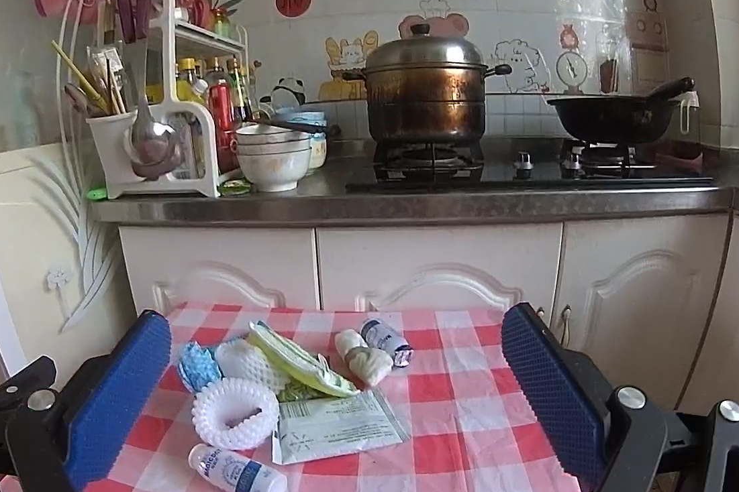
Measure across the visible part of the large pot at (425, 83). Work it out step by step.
Physical span ≈ 26.4 cm
Edge pixels: (365, 66), (485, 119)
Apparent span = √((485 − 365)² + (119 − 66)²) = 131 px
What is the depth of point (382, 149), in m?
0.89
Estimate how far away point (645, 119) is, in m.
0.62
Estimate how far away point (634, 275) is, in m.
0.59
